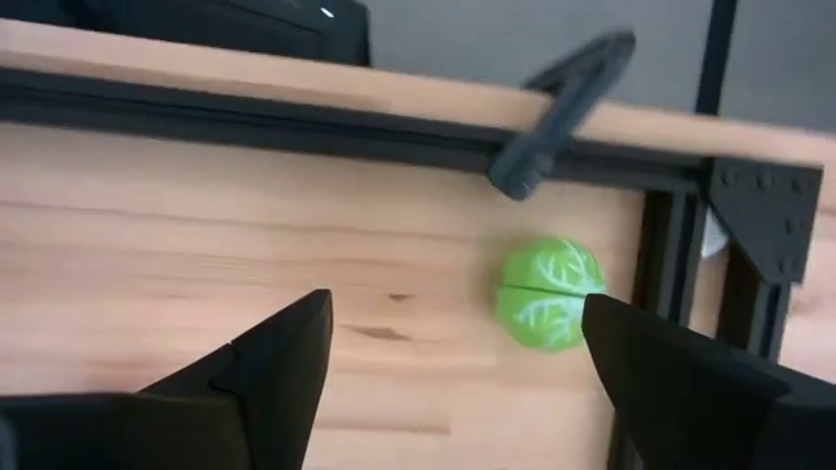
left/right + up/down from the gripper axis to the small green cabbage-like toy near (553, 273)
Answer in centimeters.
right by 4.9 cm / down by 2.3 cm
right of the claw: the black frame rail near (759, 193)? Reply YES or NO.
YES
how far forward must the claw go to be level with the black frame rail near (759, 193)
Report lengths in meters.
approximately 0.115 m
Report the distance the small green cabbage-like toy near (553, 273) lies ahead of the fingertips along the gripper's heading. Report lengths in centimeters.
approximately 7.3 cm
